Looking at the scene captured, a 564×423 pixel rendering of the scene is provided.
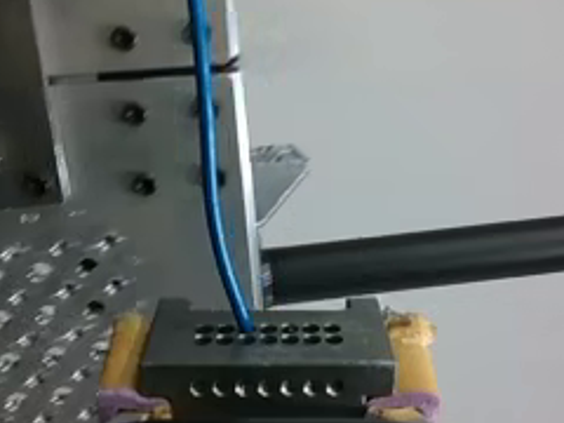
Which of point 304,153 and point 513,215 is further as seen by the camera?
point 513,215

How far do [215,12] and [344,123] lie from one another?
0.277 feet

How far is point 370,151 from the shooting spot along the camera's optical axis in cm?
34.4

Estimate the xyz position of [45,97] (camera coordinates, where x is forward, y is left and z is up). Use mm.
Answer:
(279, 93, 45)

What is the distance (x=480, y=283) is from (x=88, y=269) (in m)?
0.200

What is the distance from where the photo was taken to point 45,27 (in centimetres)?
27.8

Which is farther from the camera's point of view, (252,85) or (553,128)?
(553,128)

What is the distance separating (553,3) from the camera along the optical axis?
340 millimetres

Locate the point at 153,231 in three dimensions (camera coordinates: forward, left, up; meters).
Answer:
(0.304, 0.055, -0.009)

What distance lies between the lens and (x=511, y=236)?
1.212ft

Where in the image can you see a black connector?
[266,353]

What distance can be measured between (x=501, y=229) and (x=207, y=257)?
15.9 centimetres

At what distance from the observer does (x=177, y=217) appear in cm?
30.4

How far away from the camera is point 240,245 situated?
0.312 metres

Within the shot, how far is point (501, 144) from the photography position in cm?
35.5

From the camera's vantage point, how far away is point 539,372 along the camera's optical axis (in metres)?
0.391

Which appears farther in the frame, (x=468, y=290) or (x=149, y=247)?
(x=468, y=290)

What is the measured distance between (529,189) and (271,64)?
14.9 centimetres
